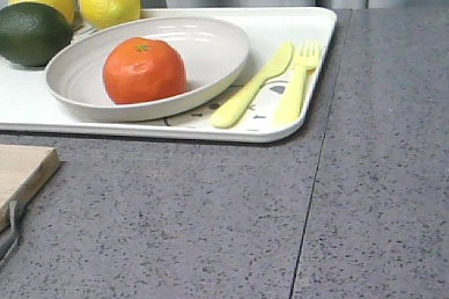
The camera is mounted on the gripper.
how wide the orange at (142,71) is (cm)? 6.8 centimetres
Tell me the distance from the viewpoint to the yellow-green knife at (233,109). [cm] 50.0 centimetres
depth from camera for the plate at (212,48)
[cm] 61.4 centimetres
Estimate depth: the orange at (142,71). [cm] 47.9 centimetres
